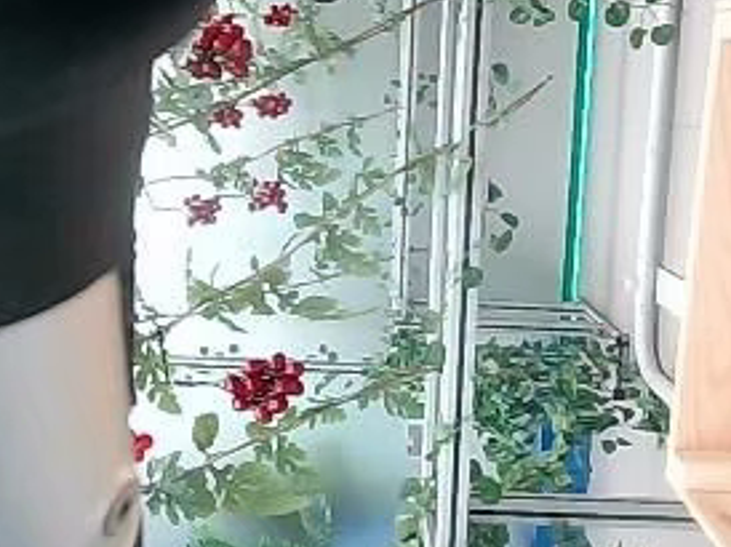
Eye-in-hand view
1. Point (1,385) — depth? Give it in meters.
I'd estimate 0.124 meters.
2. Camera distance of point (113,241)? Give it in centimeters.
Estimated at 12.3 centimeters.
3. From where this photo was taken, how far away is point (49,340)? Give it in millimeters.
124 millimeters, roughly.
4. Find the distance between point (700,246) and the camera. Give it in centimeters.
It's about 69.4 centimeters away.
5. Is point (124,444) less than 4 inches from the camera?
no
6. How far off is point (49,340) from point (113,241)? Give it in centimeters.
About 1.7 centimeters, straight-line.
